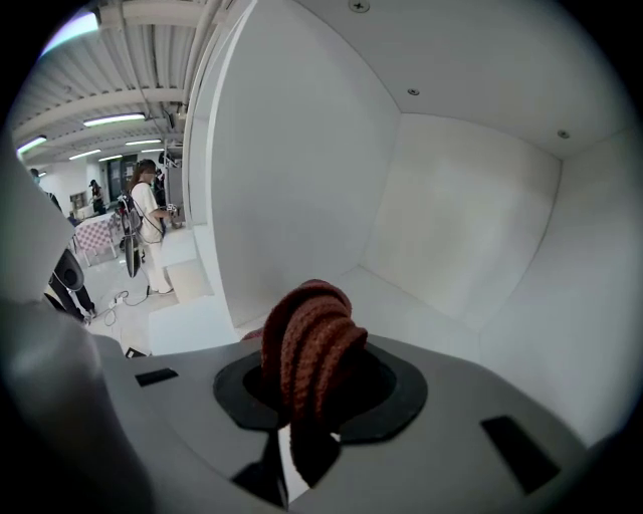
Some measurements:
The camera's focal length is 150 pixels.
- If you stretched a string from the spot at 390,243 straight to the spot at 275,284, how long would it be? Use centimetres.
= 20.1
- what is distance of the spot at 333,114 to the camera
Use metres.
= 0.104
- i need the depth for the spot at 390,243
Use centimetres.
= 25.2
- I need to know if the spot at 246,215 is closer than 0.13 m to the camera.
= yep
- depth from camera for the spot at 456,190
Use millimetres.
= 162
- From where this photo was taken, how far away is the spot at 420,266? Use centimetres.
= 22.5
